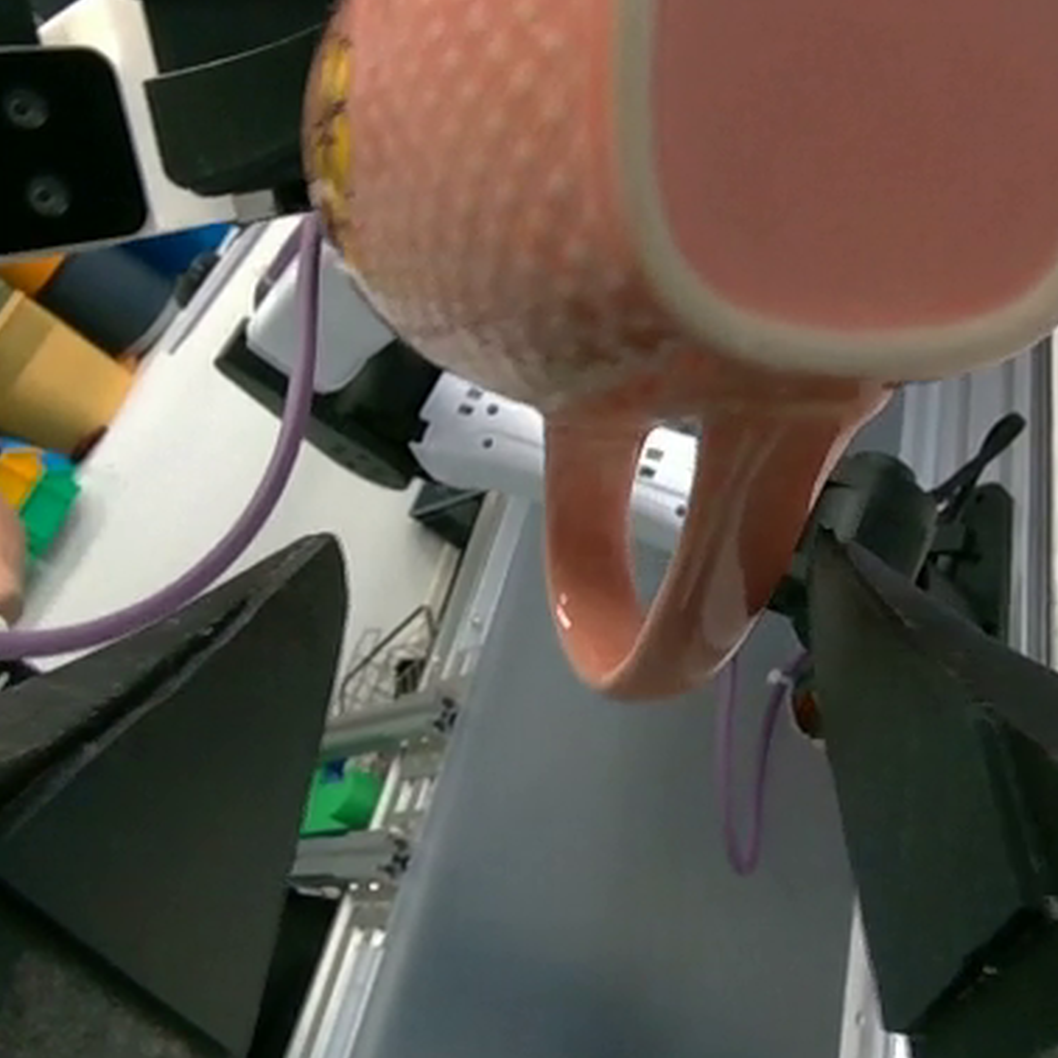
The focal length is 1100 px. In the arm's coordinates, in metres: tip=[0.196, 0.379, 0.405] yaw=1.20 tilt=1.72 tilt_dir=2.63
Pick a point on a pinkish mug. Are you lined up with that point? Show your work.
Pinkish mug: at (717, 110)
Going straight down, the gripper lands at: (639, 606)
Error right in the picture ≈ 0.060 m
Error up in the picture ≈ -0.025 m (measured in the arm's xy plane; from this camera angle, the point appears above the landing spot)
Picture right, in the arm's axes = (cos(yaw), sin(yaw)) = (cos(1.20), sin(1.20)) = (0.362, 0.932)
Picture up, in the arm's axes = (-sin(yaw), cos(yaw)) = (-0.932, 0.362)
Move = error right × picture right + error up × picture up = 0.060 × (0.362, 0.932) + (-0.025) × (-0.932, 0.362) = (0.045, 0.047) m
Target = tip + move = (0.196, 0.379) + (0.045, 0.047) = (0.241, 0.426) m
Length of the move = √(0.045² + 0.047²) = 0.065 m
Lined up (within 0.02 m)? 0.065 ≥ 0.02, so no
